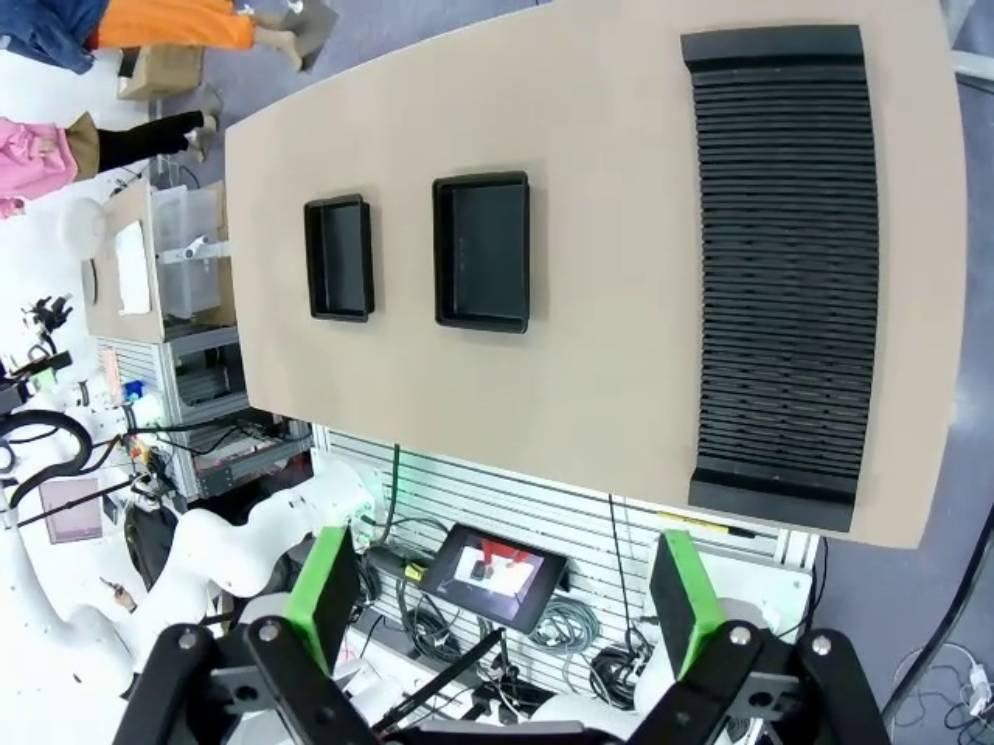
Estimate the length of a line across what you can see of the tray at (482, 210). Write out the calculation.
Physical size ≈ 19.2 cm
Opposite edges: (481, 174), (481, 329)
Apparent size = 329 - 174 = 155 px
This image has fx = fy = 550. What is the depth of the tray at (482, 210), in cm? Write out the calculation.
Distance from the camera = focal length × physical size / apparent size = 550 × 19.2 / 155 = 68.1 cm
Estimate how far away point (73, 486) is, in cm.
221.8
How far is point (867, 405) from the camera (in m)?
0.452
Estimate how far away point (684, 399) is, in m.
0.588
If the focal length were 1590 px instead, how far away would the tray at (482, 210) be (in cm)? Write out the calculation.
Distance from the camera = focal length × physical size / apparent size = 1590 × 19.2 / 155 = 197.0 cm
